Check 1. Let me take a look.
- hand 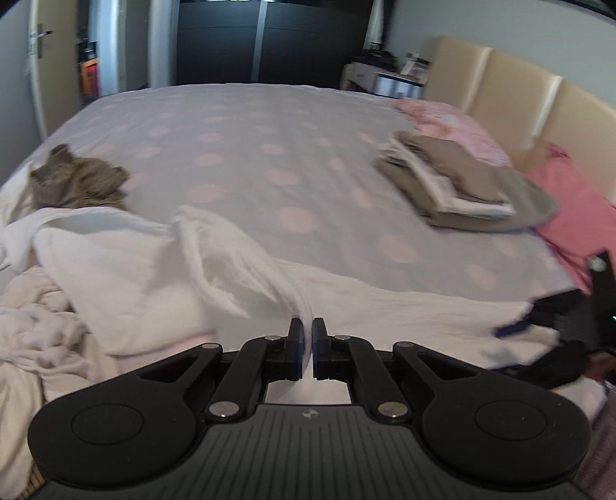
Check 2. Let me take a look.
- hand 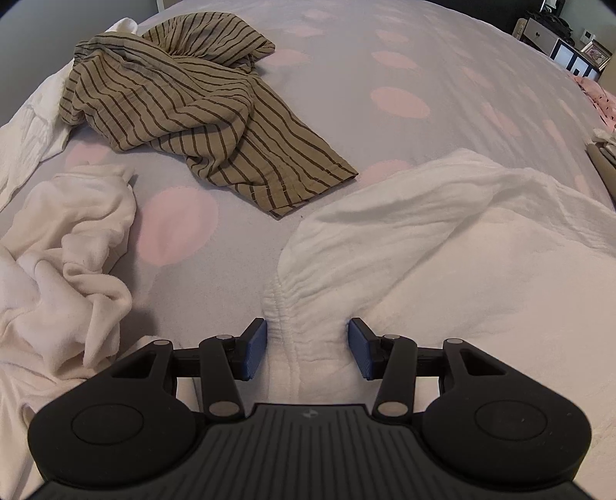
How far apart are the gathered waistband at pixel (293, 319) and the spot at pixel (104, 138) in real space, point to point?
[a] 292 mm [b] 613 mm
a
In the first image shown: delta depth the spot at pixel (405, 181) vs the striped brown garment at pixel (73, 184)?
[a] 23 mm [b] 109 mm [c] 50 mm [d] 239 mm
d
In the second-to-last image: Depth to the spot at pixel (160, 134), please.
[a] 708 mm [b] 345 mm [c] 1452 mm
a
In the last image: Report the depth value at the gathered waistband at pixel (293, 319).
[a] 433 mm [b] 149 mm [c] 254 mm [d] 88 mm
b
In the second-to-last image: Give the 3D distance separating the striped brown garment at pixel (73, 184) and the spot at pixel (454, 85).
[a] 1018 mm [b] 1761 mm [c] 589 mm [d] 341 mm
b
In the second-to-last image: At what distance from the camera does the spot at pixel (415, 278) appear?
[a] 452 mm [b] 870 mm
a
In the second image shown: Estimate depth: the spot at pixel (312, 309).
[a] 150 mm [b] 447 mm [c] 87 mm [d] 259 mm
a
